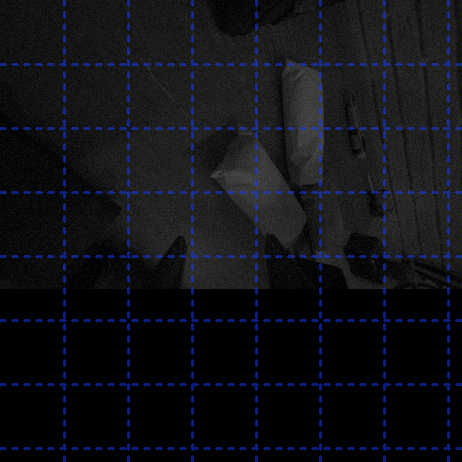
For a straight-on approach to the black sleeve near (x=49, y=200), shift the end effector 11.6 cm to the left and 1.3 cm up.
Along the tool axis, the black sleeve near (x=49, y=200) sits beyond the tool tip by 1.8 cm.
